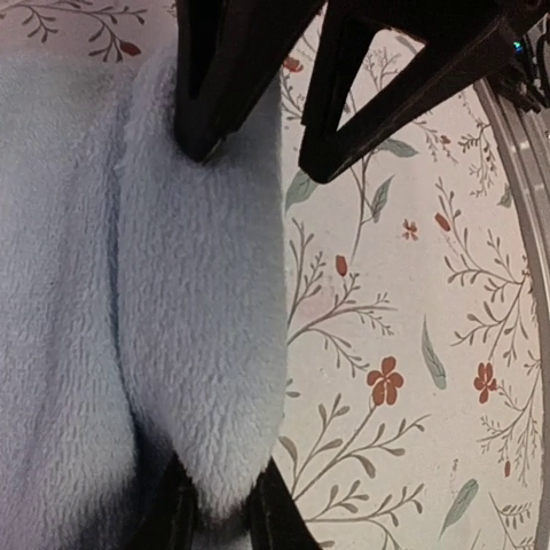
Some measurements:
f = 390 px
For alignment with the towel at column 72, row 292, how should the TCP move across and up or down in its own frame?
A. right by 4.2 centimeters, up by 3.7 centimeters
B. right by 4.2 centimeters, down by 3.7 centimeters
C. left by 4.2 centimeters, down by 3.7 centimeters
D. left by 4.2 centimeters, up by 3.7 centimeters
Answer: D
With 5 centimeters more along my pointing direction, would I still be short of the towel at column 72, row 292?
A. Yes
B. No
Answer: B
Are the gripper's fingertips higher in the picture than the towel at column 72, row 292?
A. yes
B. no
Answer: B
